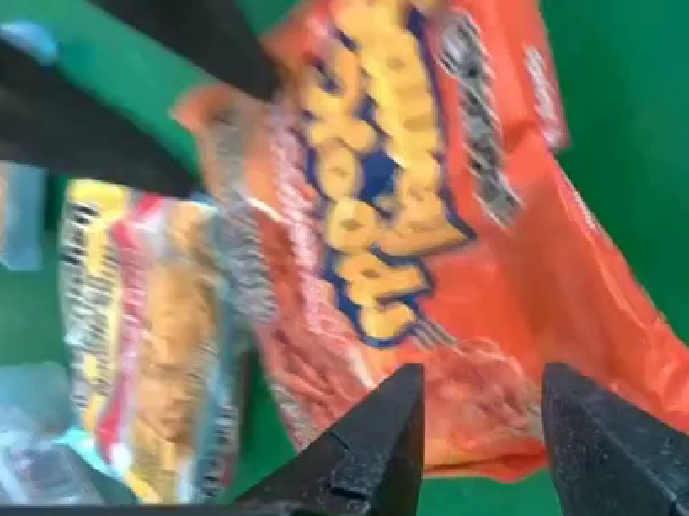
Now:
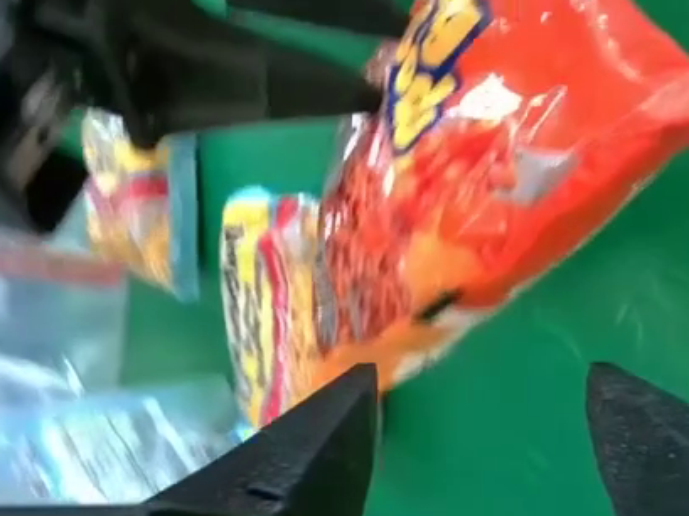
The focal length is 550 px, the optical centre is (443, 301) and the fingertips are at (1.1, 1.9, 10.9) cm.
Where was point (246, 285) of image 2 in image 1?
[92, 276]
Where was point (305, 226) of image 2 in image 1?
[173, 225]
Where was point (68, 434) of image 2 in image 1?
out of view
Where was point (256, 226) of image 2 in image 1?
[115, 210]
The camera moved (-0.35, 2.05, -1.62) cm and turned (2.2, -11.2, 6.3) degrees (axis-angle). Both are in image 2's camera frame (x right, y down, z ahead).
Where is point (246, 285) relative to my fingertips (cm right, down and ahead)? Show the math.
In image 1: (92, 276)
Lens distortion: small
With the camera's turn undone = (92, 276) rotated by (-2.2, 11.2, -6.3) degrees = (228, 328)
Parallax in y = 328 - 285 = 43 px
Pixels from centre = 328 - 301 = 27 px
Depth = (focal length × move down - pixels from centre × move ahead) / parallax = (550 × 2.05 - 27 × (-1.62)) / 43 = (1127.5 - (-43.74)) / 43 = 1171.24 / 43 = 27.2 cm
Right of the camera = (x - centre x) × depth / focal length = (246 - 443) × 27.2 / 550 = -9.7 cm
Down from the camera = (y - centre y) × depth / focal length = (285 - 301) × 27.2 / 550 = -0.8 cm
From the fingertips = (right, down, depth) - fingertips = (-9.7, -0.8, 27.2) - (1.1, 1.9, 10.9) = (-10.8, -2.7, 16.3) cm
Would closing now pinch that exact spot? no
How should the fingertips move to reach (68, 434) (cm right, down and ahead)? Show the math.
In image 1: out of view, so can't triangulate
Depth by eye ≈ 27.4 cm
Right of the camera ≈ -19.0 cm
Down from the camera ≈ 6.7 cm
From the fingertips = (right, down, depth) - fingertips = (-19.0, 6.7, 27.4) - (1.1, 1.9, 10.9) = (-20.1, 4.8, 16.5) cm
Would closing now pinch that exact spot? no
